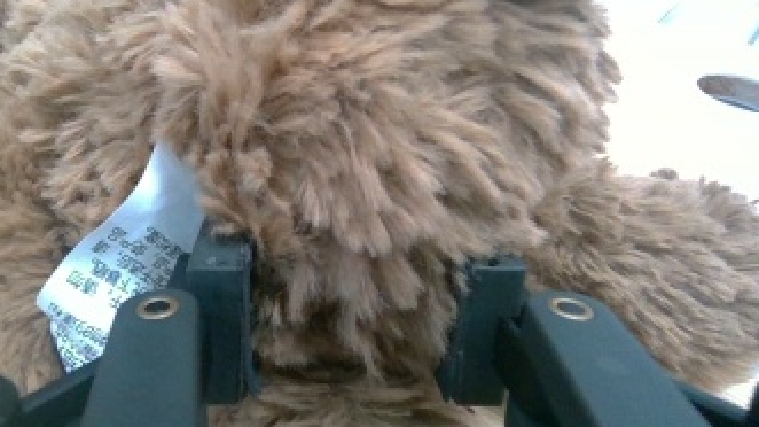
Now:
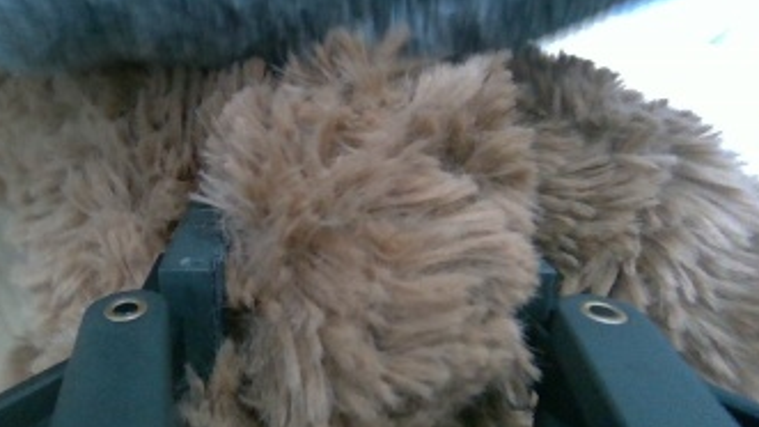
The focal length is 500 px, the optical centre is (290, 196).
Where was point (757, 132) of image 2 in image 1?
[685, 98]
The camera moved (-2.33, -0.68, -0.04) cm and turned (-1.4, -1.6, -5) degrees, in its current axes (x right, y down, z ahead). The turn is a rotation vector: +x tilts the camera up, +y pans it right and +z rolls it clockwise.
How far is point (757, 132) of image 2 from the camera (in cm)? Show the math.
Match in image 1: (685, 98)
Lens distortion: small
Without the rotation = (685, 98) rotated by (1.4, 1.6, 5) degrees = (718, 119)
Disparity in x = 718 - 757 = -39 px
Pixels from centre = 718 - 290 = 428 px
Depth = (focal length * move right - pixels from centre * move ahead) / disparity = (500 * (-2.33) - 428 * (-0.04)) / (-39) = (-1165 - (-17.12)) / (-39) = -1147.88 / (-39) = 29.4 cm
